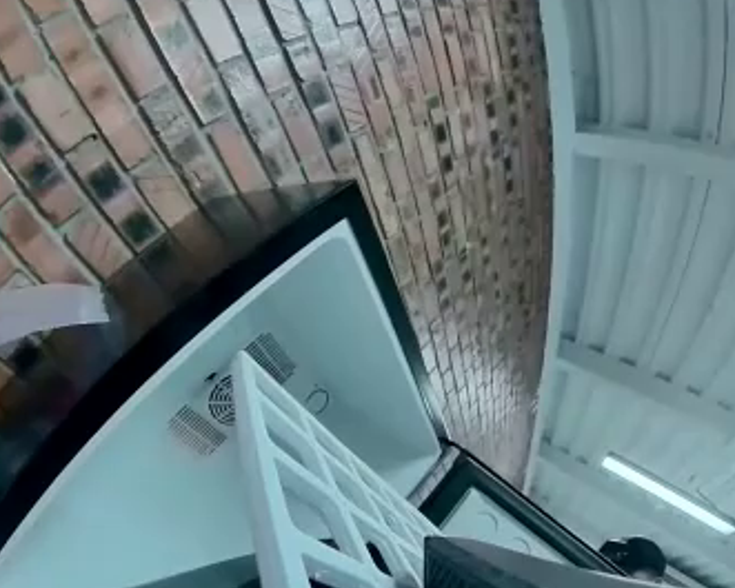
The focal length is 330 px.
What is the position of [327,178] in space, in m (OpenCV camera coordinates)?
(-0.074, -0.220, 0.644)

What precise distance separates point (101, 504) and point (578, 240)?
232.6 centimetres

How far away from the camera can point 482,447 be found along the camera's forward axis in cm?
169.9

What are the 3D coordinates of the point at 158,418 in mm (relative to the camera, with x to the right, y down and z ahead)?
(-275, 149, 374)

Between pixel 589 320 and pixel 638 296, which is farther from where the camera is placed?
pixel 589 320

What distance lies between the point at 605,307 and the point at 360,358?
219.4 cm

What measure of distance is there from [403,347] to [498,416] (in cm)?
165.6

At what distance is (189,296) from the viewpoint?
196mm

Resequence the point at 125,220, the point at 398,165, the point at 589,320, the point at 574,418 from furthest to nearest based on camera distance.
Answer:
1. the point at 574,418
2. the point at 589,320
3. the point at 398,165
4. the point at 125,220

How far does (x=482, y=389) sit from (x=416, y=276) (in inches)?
32.26

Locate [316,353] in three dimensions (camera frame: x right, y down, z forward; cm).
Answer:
(-8.1, 9.3, 52.0)

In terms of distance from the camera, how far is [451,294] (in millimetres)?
1034

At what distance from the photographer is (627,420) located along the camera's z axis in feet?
7.253

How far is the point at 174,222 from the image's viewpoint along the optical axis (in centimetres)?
48.0

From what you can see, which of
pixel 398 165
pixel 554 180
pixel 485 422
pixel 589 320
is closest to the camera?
pixel 398 165

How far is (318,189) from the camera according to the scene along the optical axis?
0.892ft

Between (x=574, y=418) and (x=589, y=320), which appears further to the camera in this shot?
(x=574, y=418)

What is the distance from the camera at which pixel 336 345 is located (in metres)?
0.424

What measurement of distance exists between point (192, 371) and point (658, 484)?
2.946 metres

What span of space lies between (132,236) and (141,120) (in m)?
0.162

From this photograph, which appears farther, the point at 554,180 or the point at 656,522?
the point at 656,522

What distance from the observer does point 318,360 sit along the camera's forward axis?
1.733 feet

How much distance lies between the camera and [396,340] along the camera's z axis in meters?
0.330
